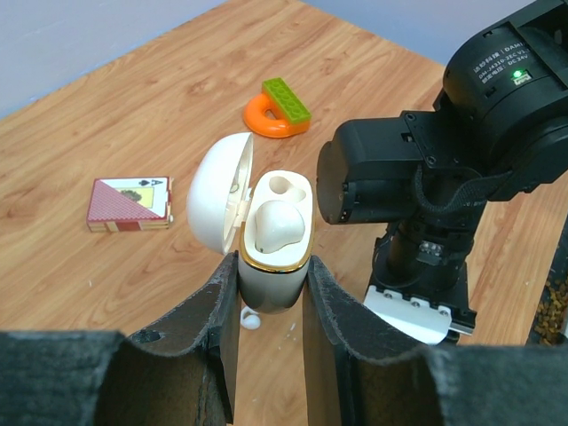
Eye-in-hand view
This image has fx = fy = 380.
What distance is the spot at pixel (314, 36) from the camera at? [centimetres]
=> Around 73.3 cm
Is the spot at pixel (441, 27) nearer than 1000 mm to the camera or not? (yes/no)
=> Yes
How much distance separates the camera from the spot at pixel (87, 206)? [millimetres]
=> Around 459 mm
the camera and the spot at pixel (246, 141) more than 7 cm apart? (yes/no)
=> Yes
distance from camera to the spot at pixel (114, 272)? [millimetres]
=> Around 413 mm
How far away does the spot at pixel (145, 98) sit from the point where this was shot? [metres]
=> Around 0.582 m
